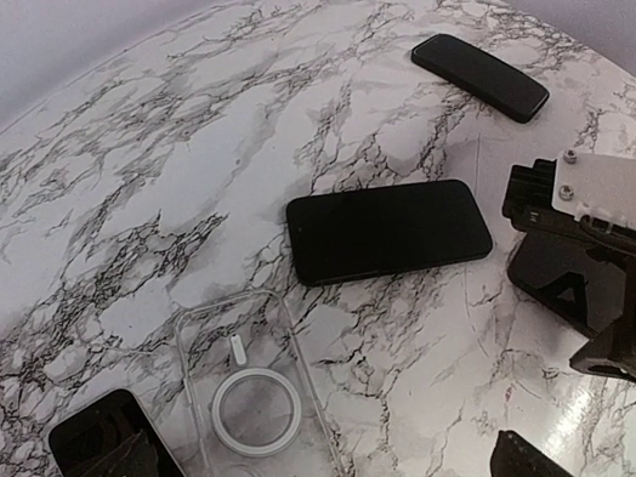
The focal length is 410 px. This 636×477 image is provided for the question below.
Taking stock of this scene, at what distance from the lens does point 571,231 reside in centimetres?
16.3

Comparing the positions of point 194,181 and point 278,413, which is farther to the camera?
point 194,181

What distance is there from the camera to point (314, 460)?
21.6 centimetres

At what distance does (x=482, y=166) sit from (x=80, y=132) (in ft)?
1.31

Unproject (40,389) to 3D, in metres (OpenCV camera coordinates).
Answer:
(-0.200, 0.107, 0.234)

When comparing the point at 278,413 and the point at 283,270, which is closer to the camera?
the point at 278,413

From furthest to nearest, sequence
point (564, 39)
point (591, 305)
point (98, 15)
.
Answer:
point (564, 39) > point (98, 15) > point (591, 305)

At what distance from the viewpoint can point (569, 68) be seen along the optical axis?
0.43m

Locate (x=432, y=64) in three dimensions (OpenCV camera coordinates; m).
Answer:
(0.123, -0.187, 0.403)

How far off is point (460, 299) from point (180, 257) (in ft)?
0.67

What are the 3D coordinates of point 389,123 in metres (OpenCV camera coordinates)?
(0.065, -0.106, 0.363)

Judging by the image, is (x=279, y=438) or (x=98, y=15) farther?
(x=98, y=15)

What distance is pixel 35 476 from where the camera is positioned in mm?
201

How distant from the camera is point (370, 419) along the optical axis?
9.00 inches

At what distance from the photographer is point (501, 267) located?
282 mm

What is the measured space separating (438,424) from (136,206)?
28.0 centimetres

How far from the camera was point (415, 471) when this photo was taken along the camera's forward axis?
0.690 ft

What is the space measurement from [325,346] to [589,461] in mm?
199

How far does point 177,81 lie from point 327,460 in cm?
39.1

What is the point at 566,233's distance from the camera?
16.7 centimetres

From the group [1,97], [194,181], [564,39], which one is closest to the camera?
[194,181]

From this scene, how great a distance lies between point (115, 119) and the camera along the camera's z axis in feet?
1.25

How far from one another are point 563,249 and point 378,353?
172 millimetres
